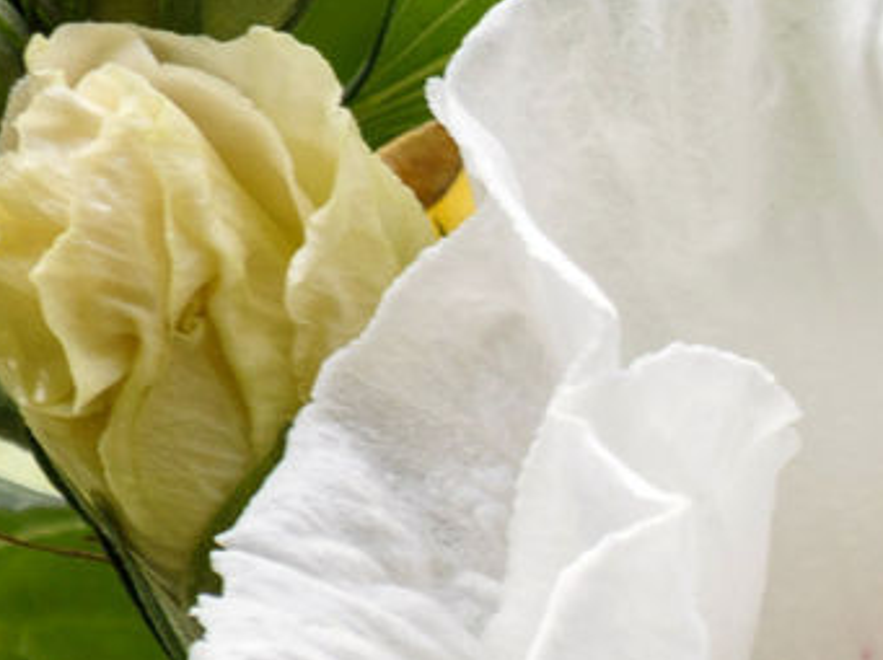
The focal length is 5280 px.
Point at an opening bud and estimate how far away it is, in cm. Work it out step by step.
Location: (169, 270)
Edges: (143, 599), (205, 34)
Span in pixels = sqrt((205 - 143)^2 + (599 - 34)^2) = 568 px
Physical span: about 3.2 cm
Depth = focal length * physical span / span in pixels = 5280 * 3.2 / 568 = 29.7 cm
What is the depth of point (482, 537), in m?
0.29
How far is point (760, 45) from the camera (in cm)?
29.6
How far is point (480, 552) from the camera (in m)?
0.29
